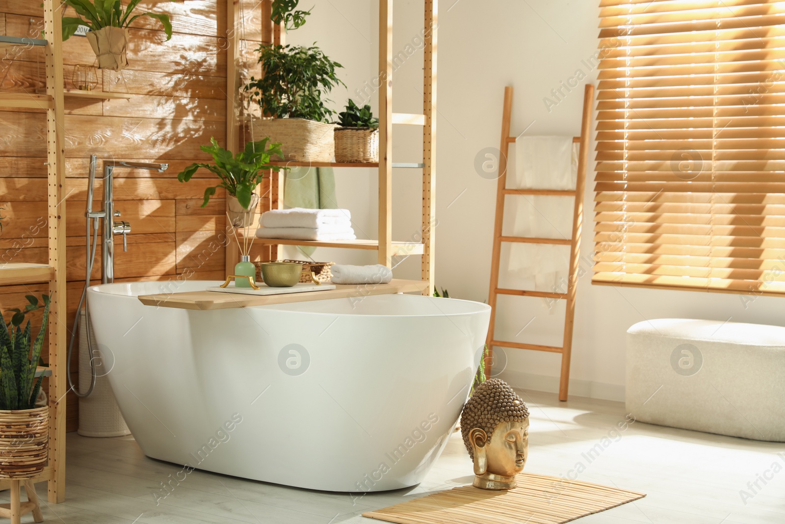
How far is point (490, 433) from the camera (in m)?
2.85
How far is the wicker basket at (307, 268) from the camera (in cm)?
358.4
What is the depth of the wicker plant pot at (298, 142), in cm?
395.3
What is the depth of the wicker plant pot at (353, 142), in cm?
393.2
